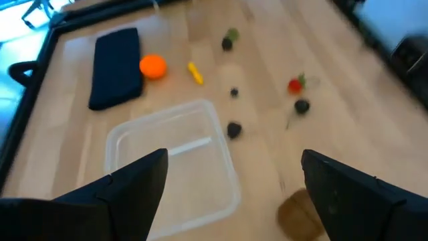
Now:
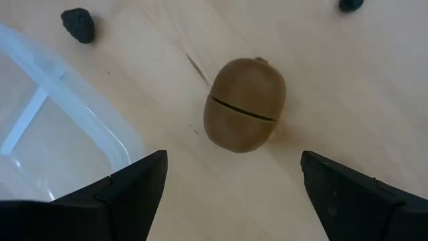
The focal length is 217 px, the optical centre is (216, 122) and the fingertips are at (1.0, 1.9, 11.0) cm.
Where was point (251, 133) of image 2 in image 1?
[307, 231]
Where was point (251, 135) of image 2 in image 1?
[307, 232]
